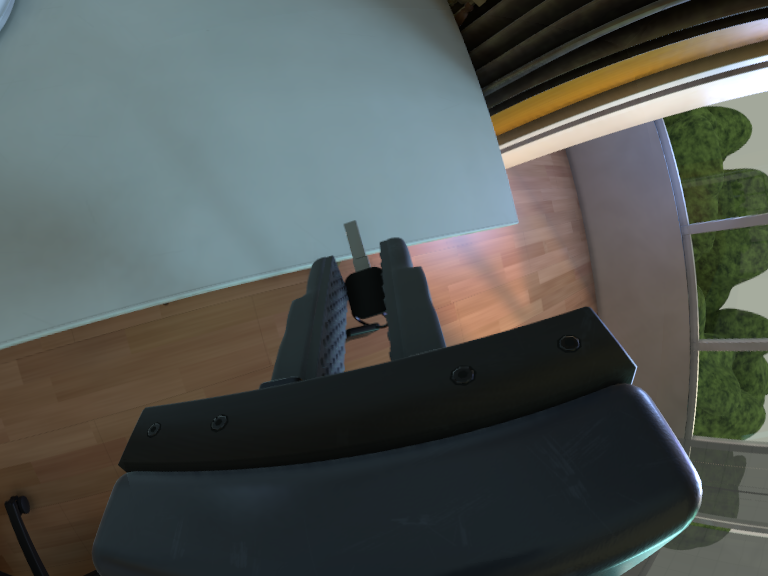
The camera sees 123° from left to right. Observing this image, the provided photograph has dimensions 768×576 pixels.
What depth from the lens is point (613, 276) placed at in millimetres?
1805

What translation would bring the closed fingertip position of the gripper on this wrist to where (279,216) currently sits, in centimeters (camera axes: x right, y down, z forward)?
(-4.8, -3.0, 3.3)

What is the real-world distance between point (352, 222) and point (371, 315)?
44 millimetres

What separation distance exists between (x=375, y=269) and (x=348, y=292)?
0.015m

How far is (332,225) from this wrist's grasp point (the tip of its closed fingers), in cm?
6.1

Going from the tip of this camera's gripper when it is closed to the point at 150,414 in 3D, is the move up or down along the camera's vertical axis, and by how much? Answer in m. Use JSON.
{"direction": "down", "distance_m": 0.041}

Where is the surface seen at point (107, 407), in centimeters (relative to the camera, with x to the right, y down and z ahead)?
(-68.1, 29.4, 66.0)

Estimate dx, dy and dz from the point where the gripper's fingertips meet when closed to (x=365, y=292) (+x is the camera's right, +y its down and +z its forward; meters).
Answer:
(0.001, 0.011, -0.002)

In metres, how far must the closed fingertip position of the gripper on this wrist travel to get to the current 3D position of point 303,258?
0.053

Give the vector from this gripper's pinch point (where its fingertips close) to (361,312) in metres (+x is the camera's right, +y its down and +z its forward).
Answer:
(0.000, 0.020, -0.003)

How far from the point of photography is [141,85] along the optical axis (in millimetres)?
144

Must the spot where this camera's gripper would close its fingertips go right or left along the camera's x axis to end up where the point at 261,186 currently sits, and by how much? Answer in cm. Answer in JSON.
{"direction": "left", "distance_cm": 5.8}

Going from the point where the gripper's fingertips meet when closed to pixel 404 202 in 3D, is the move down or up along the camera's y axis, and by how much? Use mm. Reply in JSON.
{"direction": "up", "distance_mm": 48}

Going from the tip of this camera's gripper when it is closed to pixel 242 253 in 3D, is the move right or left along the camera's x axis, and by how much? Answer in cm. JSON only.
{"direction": "left", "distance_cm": 6.5}

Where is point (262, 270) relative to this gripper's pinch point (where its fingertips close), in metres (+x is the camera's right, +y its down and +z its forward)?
(-0.055, 0.000, 0.026)

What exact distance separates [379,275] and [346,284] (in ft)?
0.049

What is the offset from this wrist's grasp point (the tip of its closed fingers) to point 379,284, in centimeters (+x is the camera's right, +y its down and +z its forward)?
(0.7, 0.8, -0.2)

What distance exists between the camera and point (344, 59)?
0.215 metres

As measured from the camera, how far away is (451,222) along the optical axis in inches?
10.10

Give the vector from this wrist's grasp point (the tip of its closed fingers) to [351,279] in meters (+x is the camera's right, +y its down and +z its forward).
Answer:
(-0.005, 0.005, 0.000)
